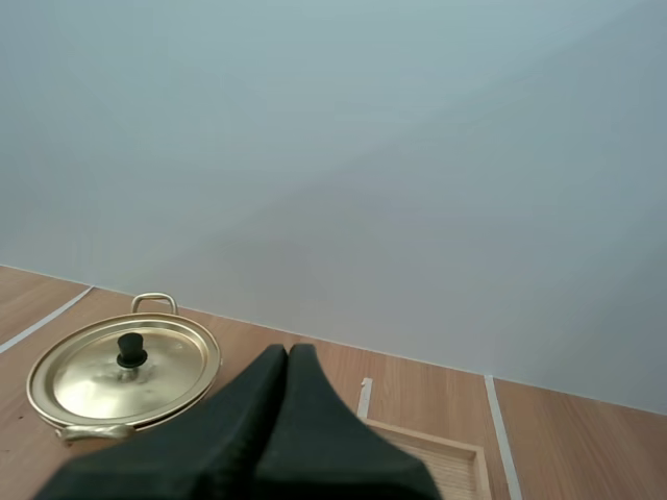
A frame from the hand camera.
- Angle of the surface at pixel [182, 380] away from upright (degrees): 85
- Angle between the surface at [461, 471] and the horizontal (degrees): 1
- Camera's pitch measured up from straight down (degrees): 66
